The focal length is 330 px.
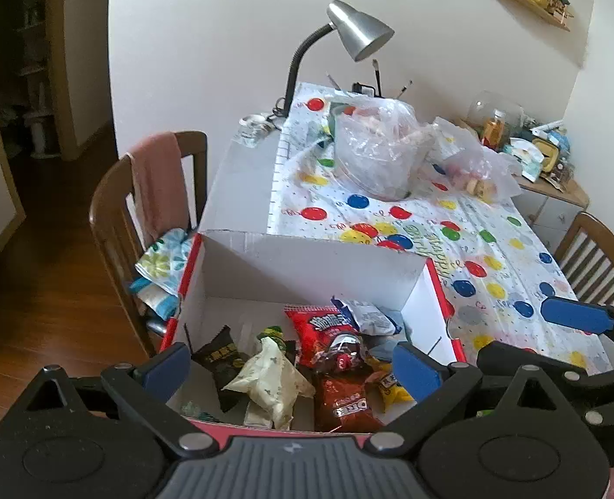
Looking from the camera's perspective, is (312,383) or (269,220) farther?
(269,220)

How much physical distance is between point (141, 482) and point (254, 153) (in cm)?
76.8

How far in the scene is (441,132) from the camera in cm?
62.9

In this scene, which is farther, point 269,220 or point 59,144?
point 59,144

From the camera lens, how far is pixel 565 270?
1.06 m

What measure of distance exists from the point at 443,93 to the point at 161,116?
1006 mm

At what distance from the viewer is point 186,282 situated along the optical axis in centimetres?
29.8

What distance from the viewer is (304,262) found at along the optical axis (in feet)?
1.27

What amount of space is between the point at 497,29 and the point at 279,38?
80.4 cm

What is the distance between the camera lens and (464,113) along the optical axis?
1065 mm

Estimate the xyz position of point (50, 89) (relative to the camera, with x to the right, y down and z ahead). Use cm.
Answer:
(-205.5, -135.5, 178.4)

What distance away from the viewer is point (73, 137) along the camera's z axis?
78.01 inches

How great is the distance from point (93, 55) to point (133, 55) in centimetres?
187.3

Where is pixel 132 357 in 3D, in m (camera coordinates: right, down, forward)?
(-0.653, 0.401, 1.046)

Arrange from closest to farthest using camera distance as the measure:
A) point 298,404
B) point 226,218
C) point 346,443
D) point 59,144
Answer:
point 346,443 < point 298,404 < point 226,218 < point 59,144

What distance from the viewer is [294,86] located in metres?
0.86

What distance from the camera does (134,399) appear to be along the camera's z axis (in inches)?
2.68

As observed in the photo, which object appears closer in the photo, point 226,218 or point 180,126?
point 226,218

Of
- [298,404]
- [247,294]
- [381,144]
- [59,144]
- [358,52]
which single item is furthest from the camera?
[59,144]

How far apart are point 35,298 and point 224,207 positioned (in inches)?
50.52

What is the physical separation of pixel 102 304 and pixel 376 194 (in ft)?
3.96

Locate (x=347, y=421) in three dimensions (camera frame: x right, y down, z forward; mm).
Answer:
(39, 160, 274)

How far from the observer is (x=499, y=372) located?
12.1cm
